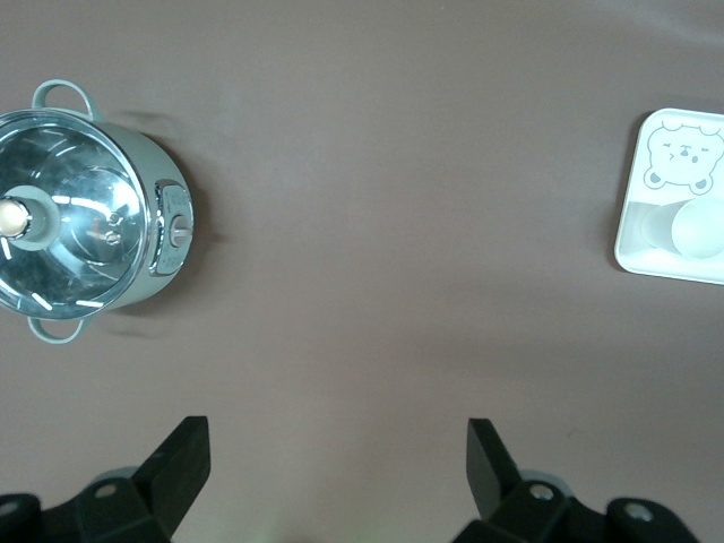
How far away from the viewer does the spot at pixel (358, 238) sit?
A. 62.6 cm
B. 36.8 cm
A
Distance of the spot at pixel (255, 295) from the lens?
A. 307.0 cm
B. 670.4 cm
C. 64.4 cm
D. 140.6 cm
C
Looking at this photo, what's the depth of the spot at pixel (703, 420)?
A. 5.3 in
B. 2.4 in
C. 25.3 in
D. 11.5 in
C
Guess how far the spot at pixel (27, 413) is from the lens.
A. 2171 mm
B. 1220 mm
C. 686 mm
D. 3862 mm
C
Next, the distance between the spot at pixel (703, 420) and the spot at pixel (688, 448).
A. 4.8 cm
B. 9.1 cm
A
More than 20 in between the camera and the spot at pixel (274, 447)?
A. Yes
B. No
A
